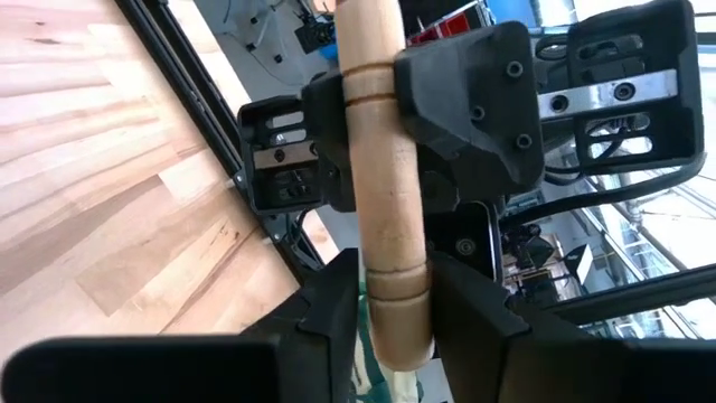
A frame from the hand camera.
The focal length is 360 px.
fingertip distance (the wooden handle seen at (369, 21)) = 67mm
